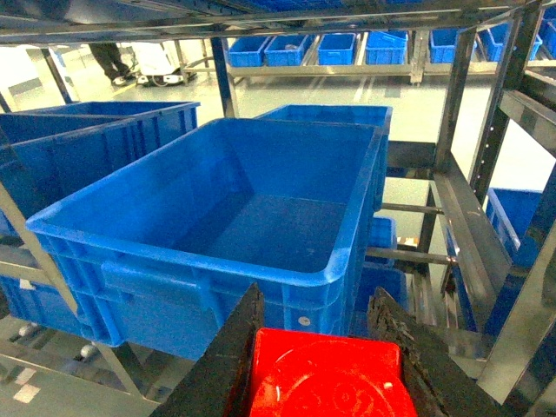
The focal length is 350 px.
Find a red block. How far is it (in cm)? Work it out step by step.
Position in the image: (326, 382)
Endpoints: (251, 372), (401, 372)
Apparent size = 401 - 251 = 150 px
Real size: about 3.0 cm
Distance from the camera = focal length * real size / apparent size = 350 * 3.0 / 150 = 7.0 cm
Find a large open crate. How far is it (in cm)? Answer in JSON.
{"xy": [226, 217], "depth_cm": 67.1}
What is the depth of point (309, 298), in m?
0.266
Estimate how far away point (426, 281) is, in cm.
112.0
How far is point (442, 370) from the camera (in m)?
0.068
